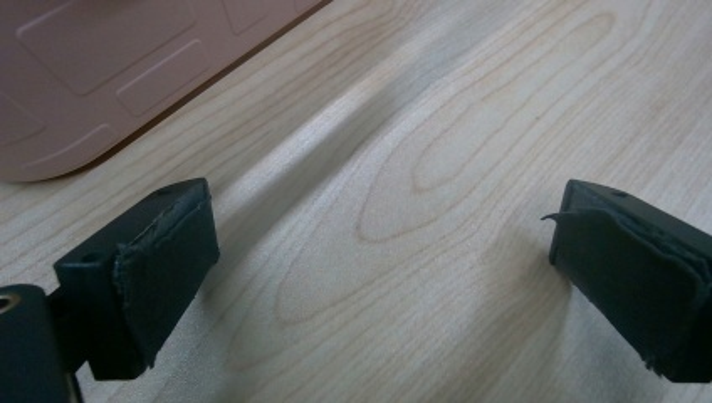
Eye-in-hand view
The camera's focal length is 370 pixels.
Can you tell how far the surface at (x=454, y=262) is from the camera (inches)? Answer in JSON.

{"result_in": 3.8}

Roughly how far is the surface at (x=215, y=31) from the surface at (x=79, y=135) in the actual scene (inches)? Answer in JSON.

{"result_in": 1.8}

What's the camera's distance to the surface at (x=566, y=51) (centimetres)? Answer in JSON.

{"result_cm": 12.7}

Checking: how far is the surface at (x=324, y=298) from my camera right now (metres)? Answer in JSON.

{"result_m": 0.094}

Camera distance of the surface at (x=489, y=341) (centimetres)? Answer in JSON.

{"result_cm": 9.0}

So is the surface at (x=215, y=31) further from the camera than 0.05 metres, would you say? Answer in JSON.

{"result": true}

